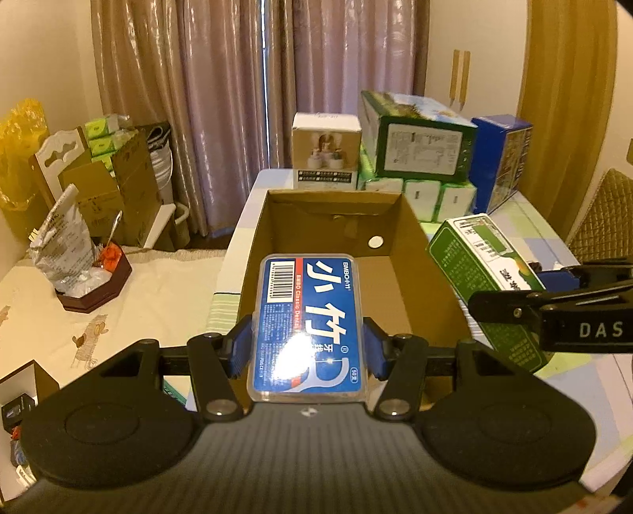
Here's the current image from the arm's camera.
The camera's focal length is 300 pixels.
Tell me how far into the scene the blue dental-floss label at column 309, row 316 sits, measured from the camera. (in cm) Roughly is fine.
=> 14 cm
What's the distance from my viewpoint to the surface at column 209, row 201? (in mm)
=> 1705 mm
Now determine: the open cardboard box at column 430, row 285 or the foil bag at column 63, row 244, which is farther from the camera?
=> The foil bag
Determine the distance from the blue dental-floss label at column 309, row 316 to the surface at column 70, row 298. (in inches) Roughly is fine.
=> 37 in
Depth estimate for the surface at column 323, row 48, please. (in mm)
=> 1222 mm
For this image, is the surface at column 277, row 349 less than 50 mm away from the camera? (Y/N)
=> N
